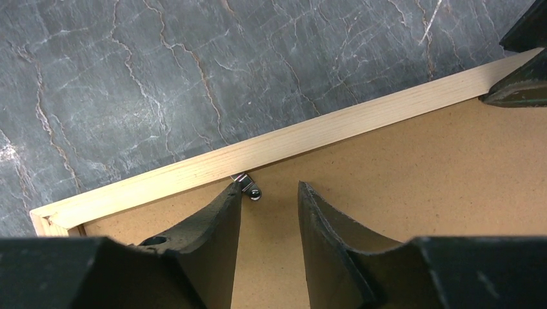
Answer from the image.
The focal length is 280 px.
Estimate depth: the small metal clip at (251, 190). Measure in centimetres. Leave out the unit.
16.2
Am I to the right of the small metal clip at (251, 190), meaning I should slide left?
Yes.
